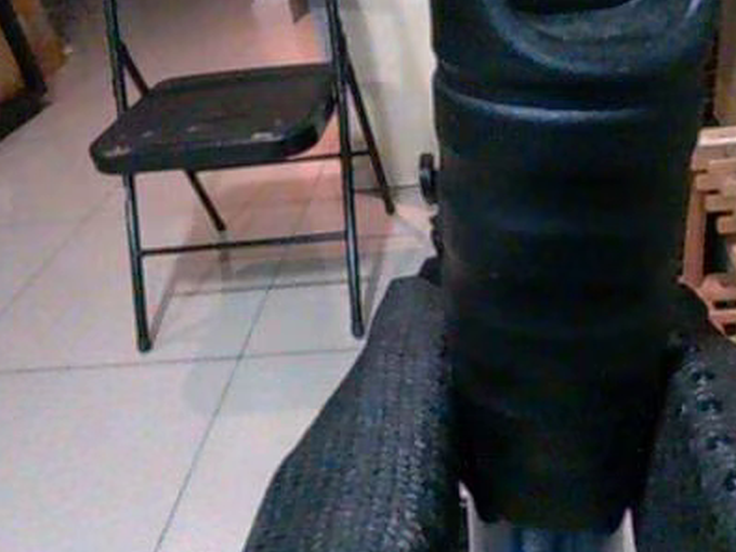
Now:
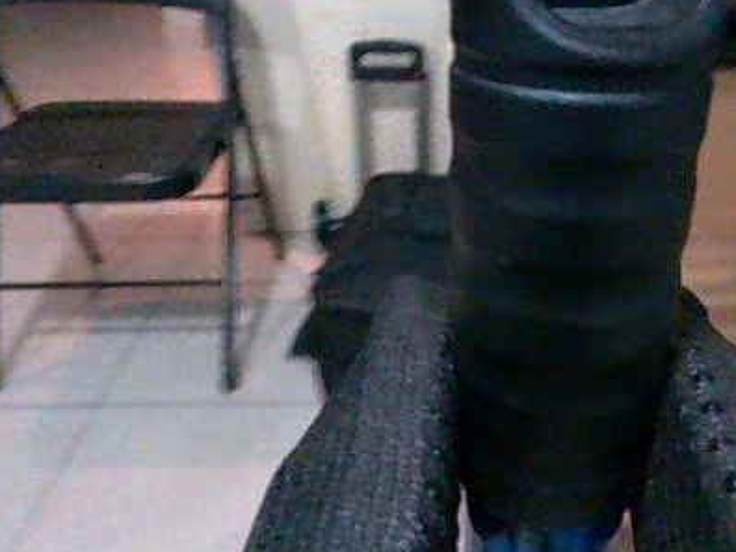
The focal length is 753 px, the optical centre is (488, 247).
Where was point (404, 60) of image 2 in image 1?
hidden
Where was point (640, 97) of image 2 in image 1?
on the gripper
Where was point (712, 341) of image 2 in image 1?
on the gripper
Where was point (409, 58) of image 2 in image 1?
hidden
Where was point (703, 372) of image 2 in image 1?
on the gripper
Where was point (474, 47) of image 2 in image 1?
on the gripper
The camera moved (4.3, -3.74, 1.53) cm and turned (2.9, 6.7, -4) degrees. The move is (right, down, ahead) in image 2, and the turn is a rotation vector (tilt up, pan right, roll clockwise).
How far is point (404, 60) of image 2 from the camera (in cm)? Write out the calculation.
Same point in image 1: hidden, so can't triangulate
Estimated depth ≈ 147.4 cm
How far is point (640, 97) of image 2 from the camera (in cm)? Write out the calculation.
Same point in image 1: it moves with the camera, so can't triangulate
Estimated depth ≈ 6.3 cm
